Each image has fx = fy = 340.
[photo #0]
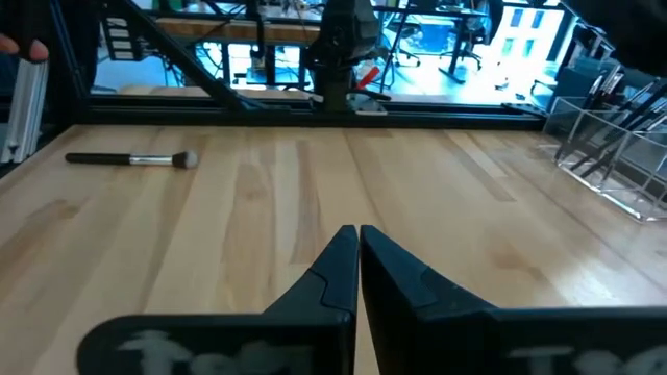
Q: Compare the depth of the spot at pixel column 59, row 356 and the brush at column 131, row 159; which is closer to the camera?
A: The spot at pixel column 59, row 356
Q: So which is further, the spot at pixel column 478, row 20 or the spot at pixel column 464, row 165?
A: The spot at pixel column 478, row 20
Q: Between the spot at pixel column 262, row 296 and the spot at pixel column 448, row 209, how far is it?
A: Approximately 0.209 metres
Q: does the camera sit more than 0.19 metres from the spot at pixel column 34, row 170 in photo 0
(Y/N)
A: Y
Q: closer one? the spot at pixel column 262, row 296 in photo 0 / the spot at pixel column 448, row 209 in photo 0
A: The spot at pixel column 262, row 296 in photo 0
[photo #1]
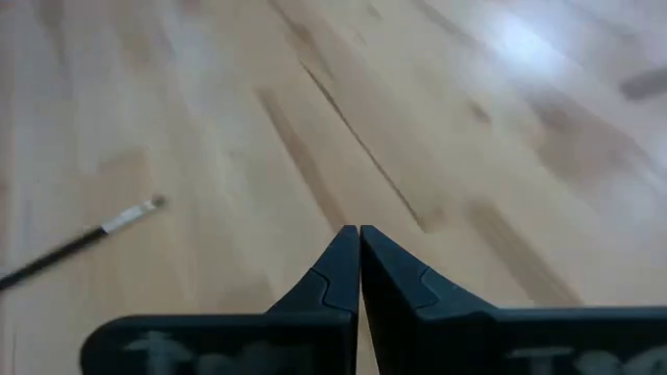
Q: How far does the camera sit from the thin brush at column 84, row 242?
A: Approximately 0.197 metres
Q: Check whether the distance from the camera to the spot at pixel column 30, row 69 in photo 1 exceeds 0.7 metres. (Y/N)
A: N
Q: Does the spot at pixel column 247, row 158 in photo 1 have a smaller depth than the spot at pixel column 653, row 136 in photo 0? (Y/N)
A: Y
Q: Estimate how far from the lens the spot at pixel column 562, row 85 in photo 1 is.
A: Approximately 0.231 metres
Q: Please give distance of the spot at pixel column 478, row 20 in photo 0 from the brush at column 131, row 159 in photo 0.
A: Approximately 4.724 metres
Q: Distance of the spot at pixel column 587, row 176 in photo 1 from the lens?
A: Approximately 0.193 metres
